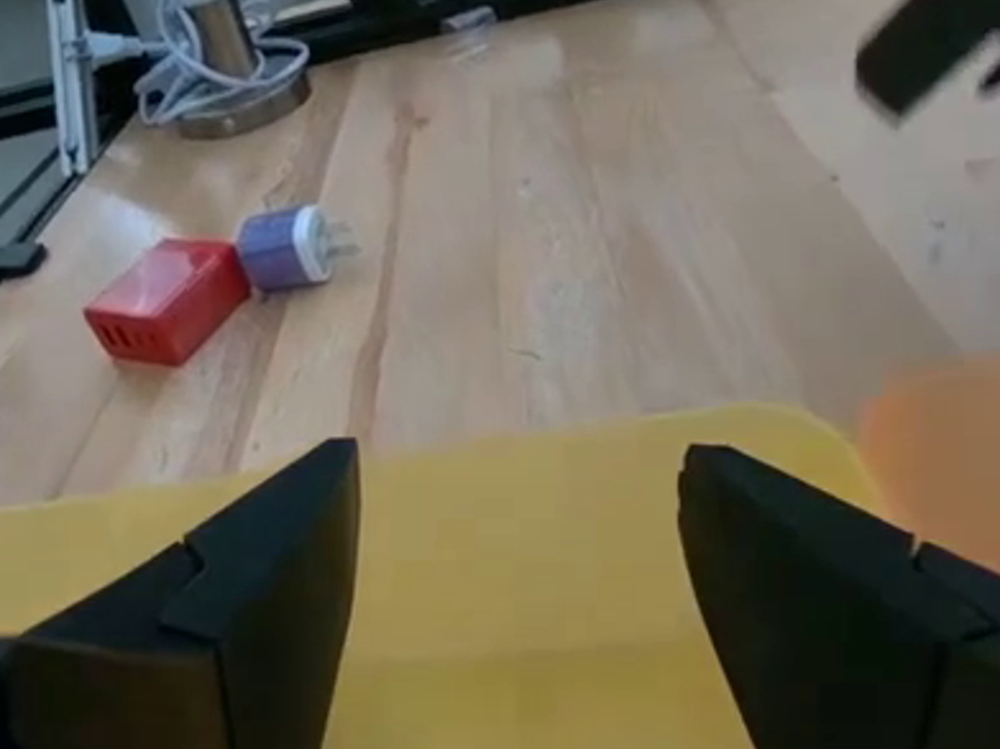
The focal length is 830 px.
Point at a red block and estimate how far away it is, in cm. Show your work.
Pixel: (172, 297)
Opposite edges: (112, 354), (231, 246)
Apparent size = √((231 − 112)² + (354 − 246)²) = 161 px
Actual size ≈ 6.8 cm
Distance from the camera = focal length × actual size ÷ apparent size = 830 × 6.8 ÷ 161 = 35.1 cm
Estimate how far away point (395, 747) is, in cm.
19.4
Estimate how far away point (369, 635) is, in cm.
20.8
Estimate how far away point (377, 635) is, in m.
0.207
